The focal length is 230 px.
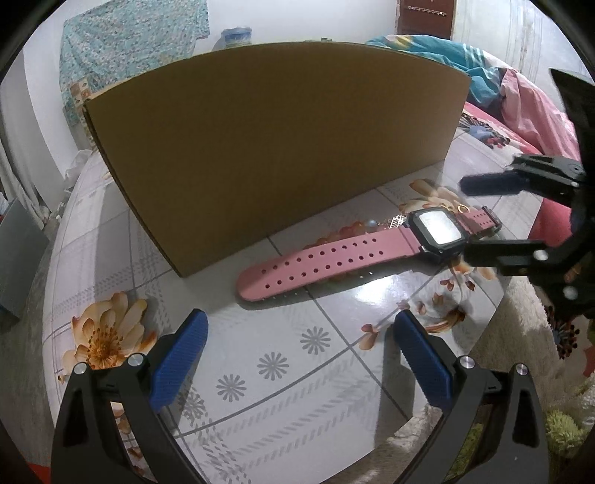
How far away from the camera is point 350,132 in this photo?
116mm

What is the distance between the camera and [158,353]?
0.071 meters

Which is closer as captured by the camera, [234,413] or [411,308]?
[234,413]

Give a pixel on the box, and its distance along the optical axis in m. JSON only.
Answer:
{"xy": [275, 149], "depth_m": 0.100}

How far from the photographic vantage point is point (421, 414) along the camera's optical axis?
0.081 m

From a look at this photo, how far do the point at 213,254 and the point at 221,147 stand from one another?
6.6 cm

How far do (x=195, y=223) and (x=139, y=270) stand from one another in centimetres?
7.2

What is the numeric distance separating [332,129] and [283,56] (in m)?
0.051

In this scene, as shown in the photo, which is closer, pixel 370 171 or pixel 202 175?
pixel 202 175

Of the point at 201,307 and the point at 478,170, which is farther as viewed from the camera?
the point at 478,170

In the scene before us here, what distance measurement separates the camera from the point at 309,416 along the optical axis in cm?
8.6

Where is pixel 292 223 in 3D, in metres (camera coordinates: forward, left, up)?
(0.151, 0.003, 0.019)

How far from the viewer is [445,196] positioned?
0.583ft

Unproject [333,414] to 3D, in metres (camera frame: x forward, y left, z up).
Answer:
(0.086, -0.016, -0.075)

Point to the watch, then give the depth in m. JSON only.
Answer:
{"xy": [371, 252], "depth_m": 0.129}

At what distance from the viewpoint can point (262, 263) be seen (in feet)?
0.421

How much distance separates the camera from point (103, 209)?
176mm

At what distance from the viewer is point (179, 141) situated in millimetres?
72

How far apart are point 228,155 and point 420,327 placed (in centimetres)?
11.4
